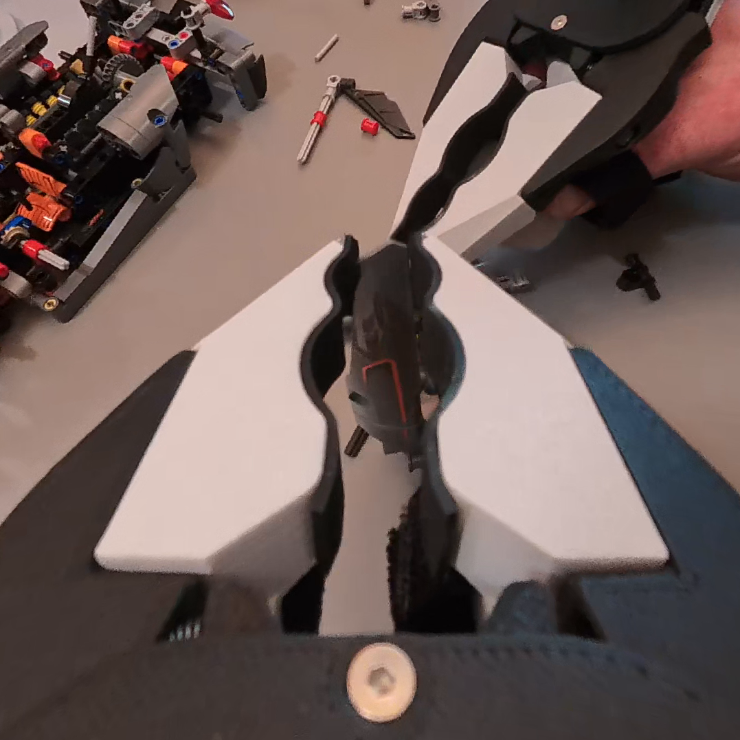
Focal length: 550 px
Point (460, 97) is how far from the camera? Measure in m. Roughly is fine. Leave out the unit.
0.20
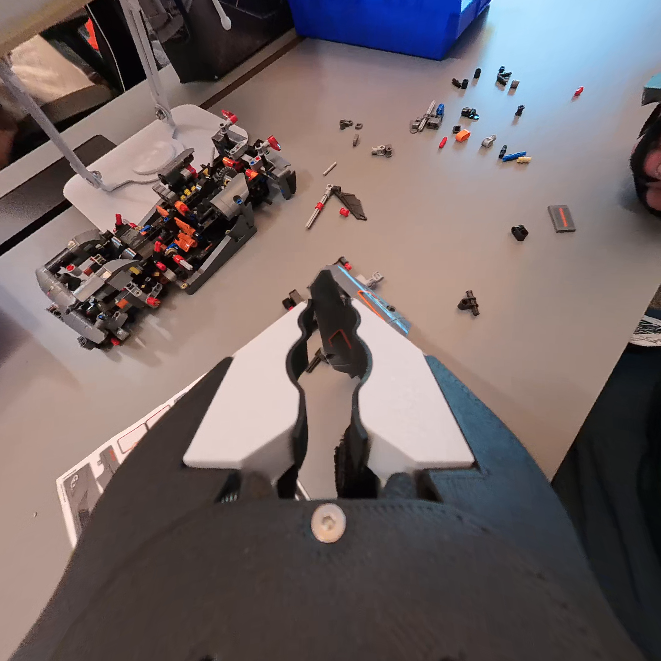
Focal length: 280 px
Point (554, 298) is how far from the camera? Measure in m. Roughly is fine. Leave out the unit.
0.24
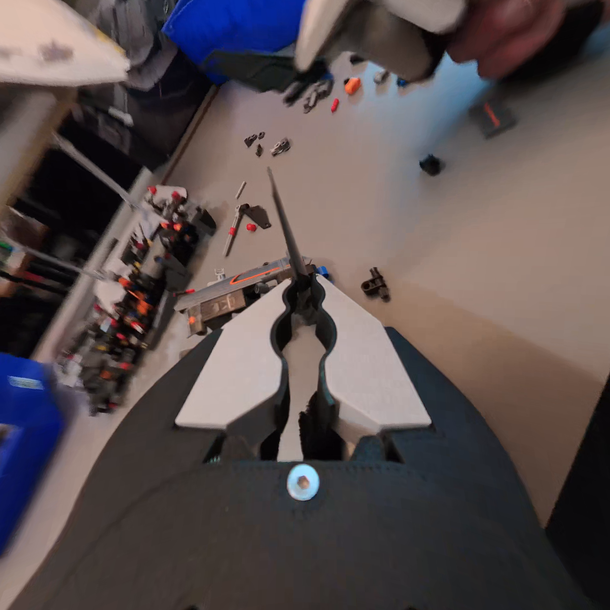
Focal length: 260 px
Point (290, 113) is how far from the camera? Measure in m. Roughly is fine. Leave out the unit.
0.31
